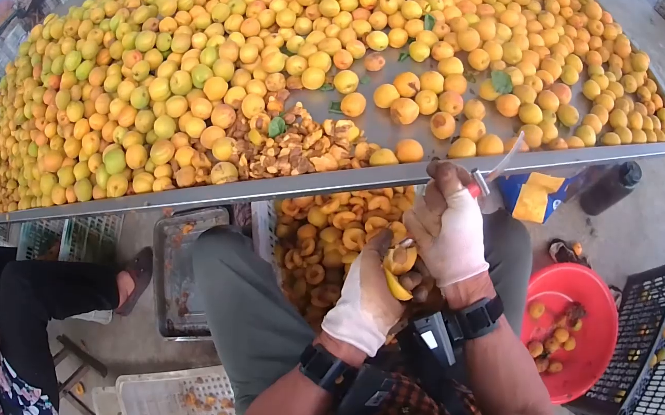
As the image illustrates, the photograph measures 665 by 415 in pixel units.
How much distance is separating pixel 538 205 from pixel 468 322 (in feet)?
2.22

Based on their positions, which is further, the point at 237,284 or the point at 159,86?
the point at 159,86

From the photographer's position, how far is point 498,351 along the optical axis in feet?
0.88

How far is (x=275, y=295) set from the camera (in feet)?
1.54

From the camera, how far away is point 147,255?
882 mm

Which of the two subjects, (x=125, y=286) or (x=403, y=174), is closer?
(x=403, y=174)

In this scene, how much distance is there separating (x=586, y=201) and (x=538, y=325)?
44.1cm

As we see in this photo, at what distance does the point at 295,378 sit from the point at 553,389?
0.77 meters

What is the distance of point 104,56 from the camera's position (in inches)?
20.65

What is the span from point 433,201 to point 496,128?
29.4 cm

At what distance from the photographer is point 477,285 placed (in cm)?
29.7

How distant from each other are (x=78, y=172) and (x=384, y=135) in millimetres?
620

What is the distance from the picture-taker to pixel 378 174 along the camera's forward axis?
43.1 centimetres

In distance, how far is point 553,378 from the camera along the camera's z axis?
63.9cm

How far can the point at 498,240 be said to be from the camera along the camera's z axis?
16.59 inches

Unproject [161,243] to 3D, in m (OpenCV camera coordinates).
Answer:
(-0.550, 0.124, 0.917)

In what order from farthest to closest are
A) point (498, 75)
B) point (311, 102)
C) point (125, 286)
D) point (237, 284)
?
point (125, 286)
point (311, 102)
point (498, 75)
point (237, 284)

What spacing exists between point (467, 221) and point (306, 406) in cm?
25.1

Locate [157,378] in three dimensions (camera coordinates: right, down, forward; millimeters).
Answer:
(-383, 371, 537)

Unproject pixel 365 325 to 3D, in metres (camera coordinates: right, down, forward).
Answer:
(0.031, 0.119, 0.302)

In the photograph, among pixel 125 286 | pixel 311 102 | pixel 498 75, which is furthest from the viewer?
pixel 125 286

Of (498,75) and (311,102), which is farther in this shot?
(311,102)

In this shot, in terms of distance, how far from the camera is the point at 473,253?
11.85 inches
